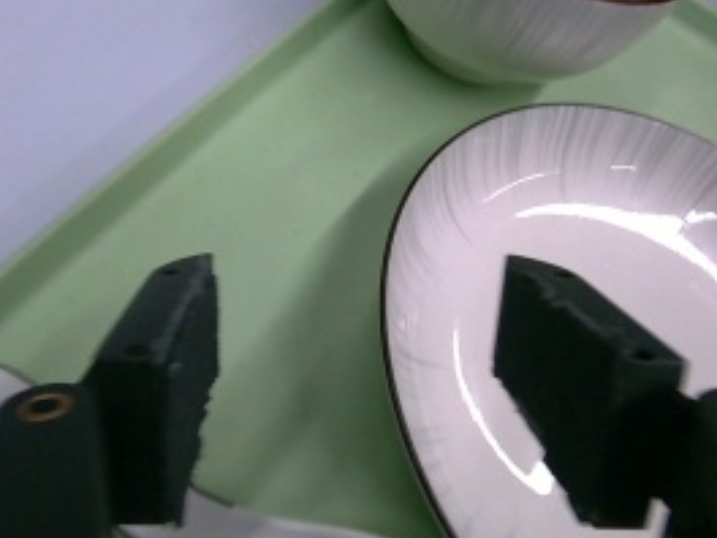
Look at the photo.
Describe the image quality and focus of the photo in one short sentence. The image is soft and slightly grainy, with bright glare where light reflects off glossy surfaces.
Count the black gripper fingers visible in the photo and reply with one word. Two
Give me the range from the camera to the point at (647, 267). Use cm. Spell it out. twenty-two centimetres
How far does the camera sit from the point at (411, 80)? Use cm. Spell it out. twenty-three centimetres
Tell me the distance from the viewpoint to the point at (275, 169). Use cm. Spell it out. nineteen centimetres
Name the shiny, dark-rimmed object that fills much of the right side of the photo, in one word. Plate
